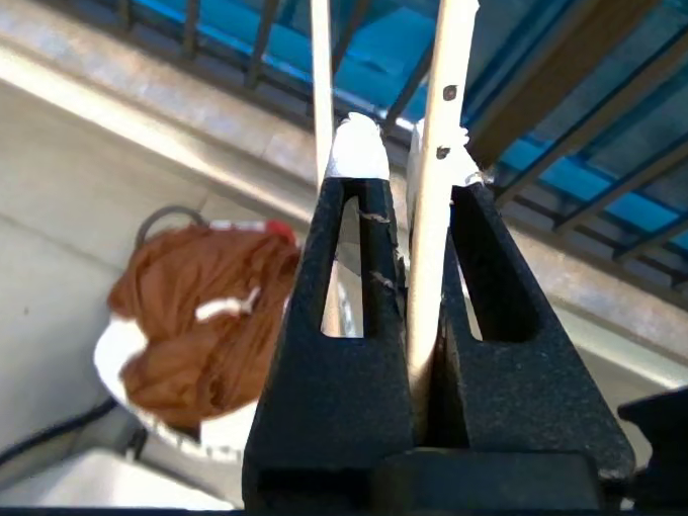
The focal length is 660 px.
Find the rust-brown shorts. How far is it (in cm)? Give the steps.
Location: (195, 323)
Edge pixels: (164, 421), (217, 230)
Apparent span = sqrt((217 - 164)^2 + (421 - 230)^2) = 198 px
True span: about 27.9 cm
Depth = focal length * true span / apparent span = 660 * 27.9 / 198 = 93.0 cm
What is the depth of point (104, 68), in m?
1.21
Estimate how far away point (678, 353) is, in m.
1.24
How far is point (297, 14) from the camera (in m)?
1.05
